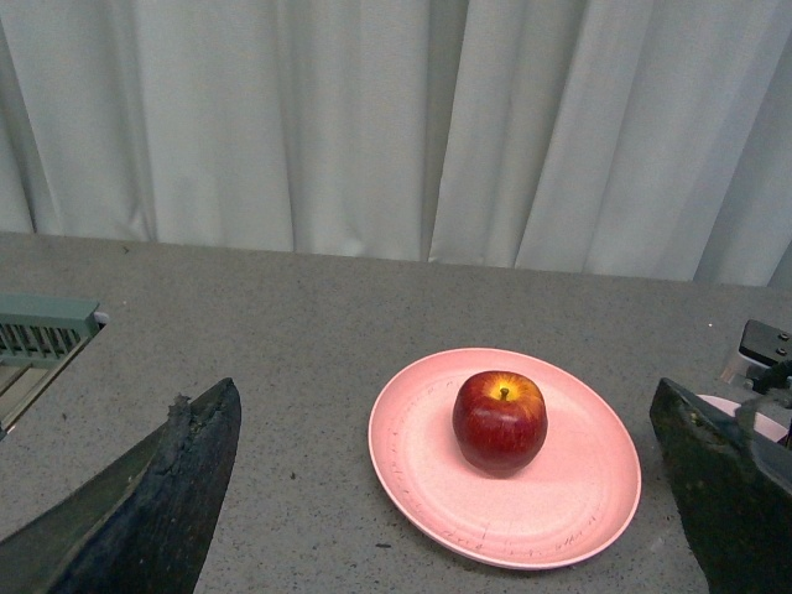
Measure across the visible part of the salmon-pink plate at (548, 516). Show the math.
Actual size ≈ 22.1 cm
Edges: (371, 414), (636, 502)
Size in pixels = √((636 − 371)² + (502 − 414)²) = 279 px
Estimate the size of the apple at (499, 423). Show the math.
Actual size ≈ 8.4 cm
Edges: (499, 370), (499, 474)
Size in pixels = 474 − 370 = 104 px
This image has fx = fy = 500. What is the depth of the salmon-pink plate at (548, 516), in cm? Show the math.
Depth = focal length × actual size ÷ size in pixels = 500 × 22.1 ÷ 279 = 39.6 cm
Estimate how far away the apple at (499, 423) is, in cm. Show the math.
Depth = focal length × actual size ÷ size in pixels = 500 × 8.4 ÷ 104 = 40.4 cm
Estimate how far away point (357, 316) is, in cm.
60.8
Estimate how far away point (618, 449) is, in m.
0.42
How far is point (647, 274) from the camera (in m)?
0.72
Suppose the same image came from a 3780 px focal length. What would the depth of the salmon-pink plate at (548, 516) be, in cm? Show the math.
Depth = focal length × actual size ÷ size in pixels = 3780 × 22.1 ÷ 279 = 299.4 cm
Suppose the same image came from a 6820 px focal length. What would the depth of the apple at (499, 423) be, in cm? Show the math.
Depth = focal length × actual size ÷ size in pixels = 6820 × 8.4 ÷ 104 = 550.8 cm
